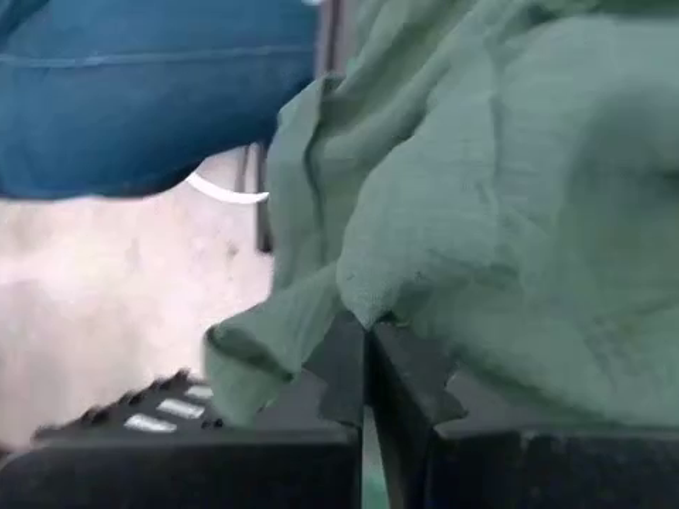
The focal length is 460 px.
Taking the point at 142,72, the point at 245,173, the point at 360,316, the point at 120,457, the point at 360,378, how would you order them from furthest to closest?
the point at 245,173, the point at 142,72, the point at 360,316, the point at 360,378, the point at 120,457

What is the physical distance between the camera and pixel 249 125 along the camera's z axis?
17.54 inches

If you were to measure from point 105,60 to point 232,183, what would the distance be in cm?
82.4

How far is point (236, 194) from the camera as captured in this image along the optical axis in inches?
47.89

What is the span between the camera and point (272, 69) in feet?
1.37

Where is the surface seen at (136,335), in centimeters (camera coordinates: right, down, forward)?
(-61.0, 24.4, 136.3)

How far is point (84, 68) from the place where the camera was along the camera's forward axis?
40.0 centimetres

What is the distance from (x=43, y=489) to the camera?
0.116 ft

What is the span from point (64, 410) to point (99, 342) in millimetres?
293

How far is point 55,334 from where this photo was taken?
58.01 inches

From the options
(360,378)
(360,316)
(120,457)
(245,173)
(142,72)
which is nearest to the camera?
(120,457)

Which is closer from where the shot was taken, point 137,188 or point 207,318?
point 137,188

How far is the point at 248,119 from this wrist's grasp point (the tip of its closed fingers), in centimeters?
37.4

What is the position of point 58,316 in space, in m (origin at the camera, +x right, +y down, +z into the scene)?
(-0.915, 0.200, 1.464)

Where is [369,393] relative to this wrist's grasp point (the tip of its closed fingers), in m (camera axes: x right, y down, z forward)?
(-0.001, 0.009, -0.017)

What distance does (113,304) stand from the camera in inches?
54.57

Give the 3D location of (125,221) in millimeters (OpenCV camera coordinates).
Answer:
(-639, -99, 1353)

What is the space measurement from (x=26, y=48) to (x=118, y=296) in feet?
3.60

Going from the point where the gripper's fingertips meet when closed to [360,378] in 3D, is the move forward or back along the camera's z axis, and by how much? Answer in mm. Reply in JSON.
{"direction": "back", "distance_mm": 37}

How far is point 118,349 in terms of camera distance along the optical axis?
138.9 cm

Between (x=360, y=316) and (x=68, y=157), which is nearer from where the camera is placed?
(x=360, y=316)

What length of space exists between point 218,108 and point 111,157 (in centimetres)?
11.8

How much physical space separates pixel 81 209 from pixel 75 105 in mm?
1145

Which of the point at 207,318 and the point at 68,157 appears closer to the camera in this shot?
the point at 68,157

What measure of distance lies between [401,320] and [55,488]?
0.276 ft

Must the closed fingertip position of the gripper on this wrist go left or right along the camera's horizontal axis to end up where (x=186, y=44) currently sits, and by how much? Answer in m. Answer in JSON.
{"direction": "left", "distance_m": 0.145}

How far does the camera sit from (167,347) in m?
1.33
